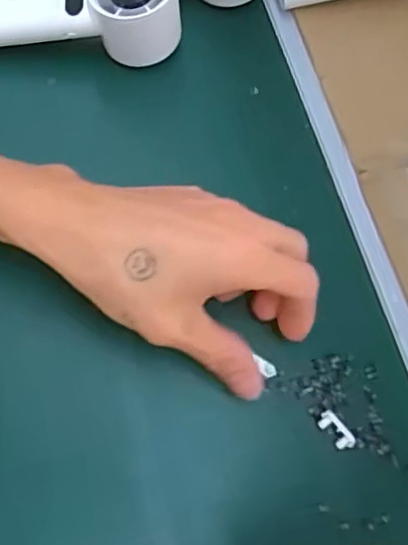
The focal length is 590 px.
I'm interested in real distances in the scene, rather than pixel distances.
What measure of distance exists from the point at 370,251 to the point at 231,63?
0.541ft

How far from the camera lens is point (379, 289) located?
36.6 centimetres

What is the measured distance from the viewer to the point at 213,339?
0.997 feet

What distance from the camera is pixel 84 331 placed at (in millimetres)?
340

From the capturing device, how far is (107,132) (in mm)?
441

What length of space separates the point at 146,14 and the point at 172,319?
18.1 cm

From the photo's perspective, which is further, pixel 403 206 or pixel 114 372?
pixel 403 206

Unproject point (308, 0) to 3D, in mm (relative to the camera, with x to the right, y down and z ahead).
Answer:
(76, -195, 404)

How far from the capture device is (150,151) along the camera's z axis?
45.3cm

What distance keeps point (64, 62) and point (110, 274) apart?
0.201 m

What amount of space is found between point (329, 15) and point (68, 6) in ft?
0.616

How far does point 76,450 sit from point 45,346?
5.7cm

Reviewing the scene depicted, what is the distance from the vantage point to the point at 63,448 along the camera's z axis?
348 millimetres

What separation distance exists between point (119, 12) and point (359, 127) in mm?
174

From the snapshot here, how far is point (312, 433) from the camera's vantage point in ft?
1.127

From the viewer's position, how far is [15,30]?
1.150 feet

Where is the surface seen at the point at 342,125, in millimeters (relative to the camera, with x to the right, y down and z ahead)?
(90, -98, 390)

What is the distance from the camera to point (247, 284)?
28.8 centimetres

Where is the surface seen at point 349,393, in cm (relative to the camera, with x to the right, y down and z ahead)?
(7.5, 5.9, 35.0)
